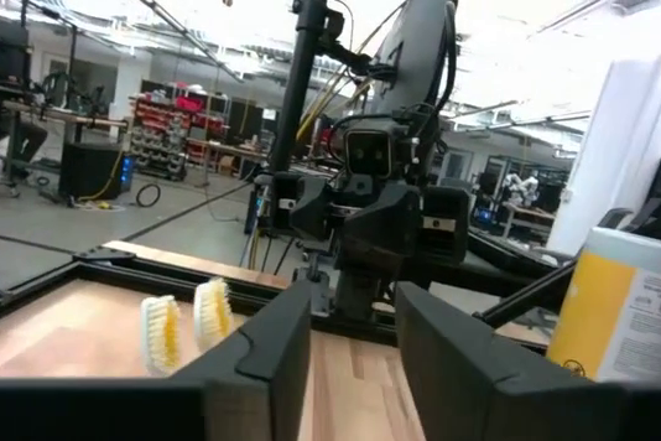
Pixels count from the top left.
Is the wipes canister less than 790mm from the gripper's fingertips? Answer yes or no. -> yes
